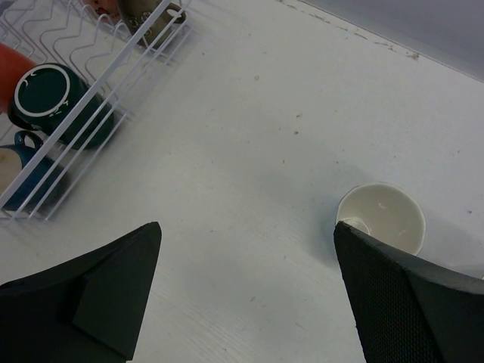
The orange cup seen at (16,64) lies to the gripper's left.
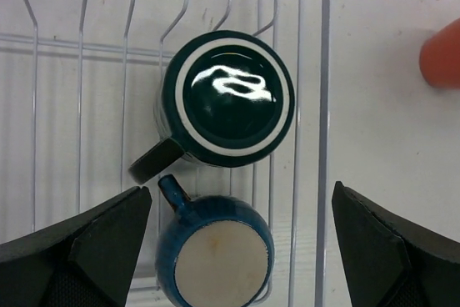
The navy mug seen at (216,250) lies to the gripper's left.
